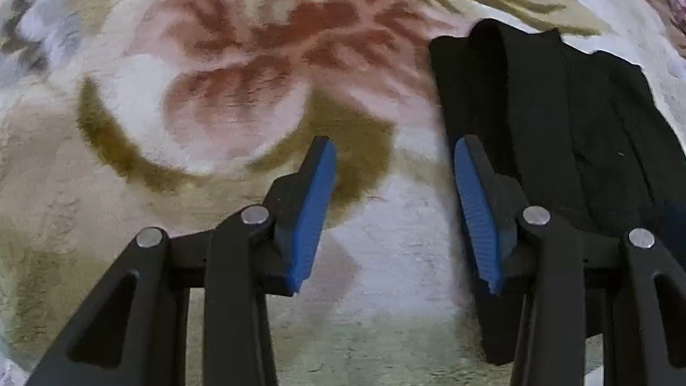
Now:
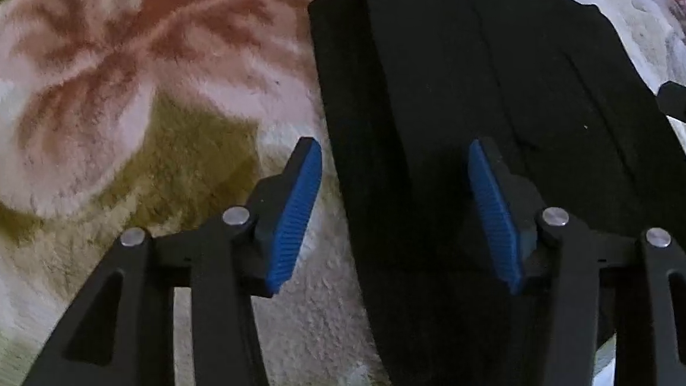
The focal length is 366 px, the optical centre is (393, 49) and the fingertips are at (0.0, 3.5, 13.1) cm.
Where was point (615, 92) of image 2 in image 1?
[647, 136]
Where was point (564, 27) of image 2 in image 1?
[614, 82]
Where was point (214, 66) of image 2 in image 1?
[360, 78]
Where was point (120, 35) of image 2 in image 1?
[271, 41]
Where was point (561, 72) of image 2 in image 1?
[608, 116]
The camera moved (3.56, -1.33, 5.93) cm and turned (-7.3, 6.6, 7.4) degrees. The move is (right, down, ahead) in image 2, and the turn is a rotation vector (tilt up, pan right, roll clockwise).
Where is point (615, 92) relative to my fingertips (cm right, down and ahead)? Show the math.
Match in image 1: (647, 136)
Lens distortion: too large to triangulate
Depth by eye ≈ 18.0 cm
Right of the camera ≈ 12.7 cm
Down from the camera ≈ 2.5 cm
Offset = (right, down, depth) − fingertips = (12.7, 2.5, 18.0) − (0.0, 3.5, 13.1) = (12.7, -1.0, 4.9) cm
Between the fingers? no
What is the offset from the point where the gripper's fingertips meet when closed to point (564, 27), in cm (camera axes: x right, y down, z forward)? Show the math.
Match in image 1: (614, 82)
Lens distortion: too large to triangulate
Depth by eye ≈ 20.7 cm
Right of the camera ≈ 10.5 cm
Down from the camera ≈ -1.4 cm
Offset = (right, down, depth) − fingertips = (10.5, -1.4, 20.7) − (0.0, 3.5, 13.1) = (10.5, -4.9, 7.6) cm
Between the fingers? no
